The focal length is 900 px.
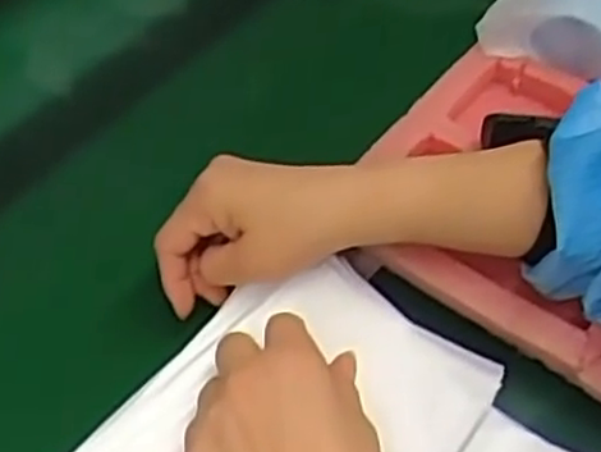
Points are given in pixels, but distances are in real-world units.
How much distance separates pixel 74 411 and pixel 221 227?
139mm

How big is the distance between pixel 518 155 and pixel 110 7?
0.451 meters

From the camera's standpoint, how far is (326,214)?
46.4cm

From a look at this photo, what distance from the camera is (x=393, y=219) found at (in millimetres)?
472

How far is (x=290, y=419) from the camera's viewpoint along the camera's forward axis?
1.257 ft

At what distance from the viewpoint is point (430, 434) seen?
0.441m

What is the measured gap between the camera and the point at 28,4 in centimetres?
75.9

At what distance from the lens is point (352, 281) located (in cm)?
49.4

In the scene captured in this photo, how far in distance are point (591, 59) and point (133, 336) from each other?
0.341 meters

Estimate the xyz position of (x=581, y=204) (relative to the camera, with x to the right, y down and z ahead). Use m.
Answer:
(0.134, -0.011, 0.443)

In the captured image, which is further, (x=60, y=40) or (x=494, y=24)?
(x=60, y=40)

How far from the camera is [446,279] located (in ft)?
1.632

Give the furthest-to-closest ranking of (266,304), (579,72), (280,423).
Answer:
1. (579,72)
2. (266,304)
3. (280,423)

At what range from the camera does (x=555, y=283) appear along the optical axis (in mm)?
481

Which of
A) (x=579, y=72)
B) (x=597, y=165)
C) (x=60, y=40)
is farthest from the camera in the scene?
(x=60, y=40)

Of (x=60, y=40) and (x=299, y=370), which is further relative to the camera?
(x=60, y=40)

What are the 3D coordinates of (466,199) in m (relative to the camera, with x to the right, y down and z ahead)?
(0.085, -0.014, 0.473)

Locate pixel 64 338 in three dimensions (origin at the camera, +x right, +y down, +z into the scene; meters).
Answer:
(-0.132, 0.063, 0.501)

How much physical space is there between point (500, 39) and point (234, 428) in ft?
1.114

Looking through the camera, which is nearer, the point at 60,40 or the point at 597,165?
the point at 597,165

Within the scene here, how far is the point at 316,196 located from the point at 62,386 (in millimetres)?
181

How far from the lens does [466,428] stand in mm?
443

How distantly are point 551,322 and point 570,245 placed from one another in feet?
0.179
